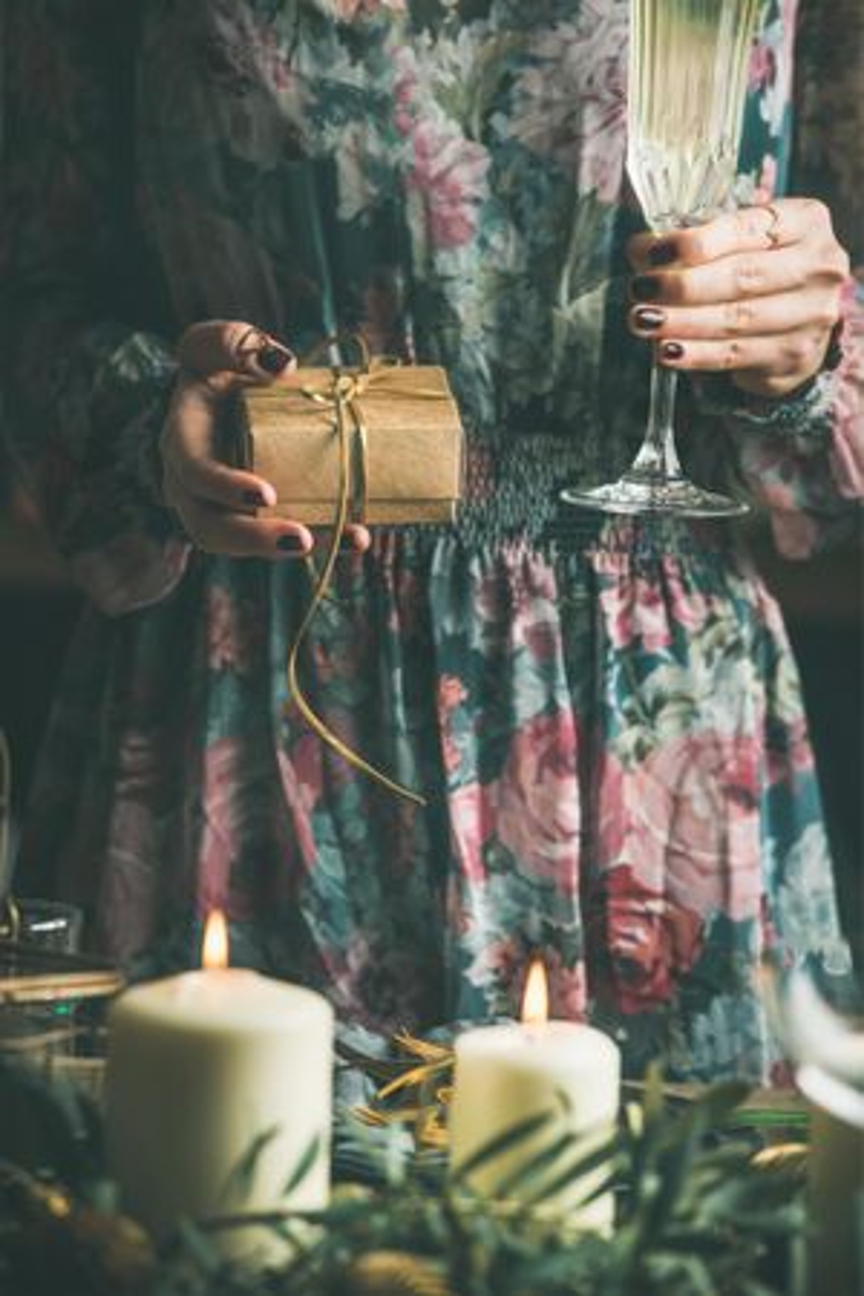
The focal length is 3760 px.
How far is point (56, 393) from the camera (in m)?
1.857
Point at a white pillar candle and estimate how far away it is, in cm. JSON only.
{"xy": [220, 1098], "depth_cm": 120.2}
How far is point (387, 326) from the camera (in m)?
1.830
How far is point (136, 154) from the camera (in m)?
1.865
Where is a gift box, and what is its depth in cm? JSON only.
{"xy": [355, 444], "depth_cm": 158.4}
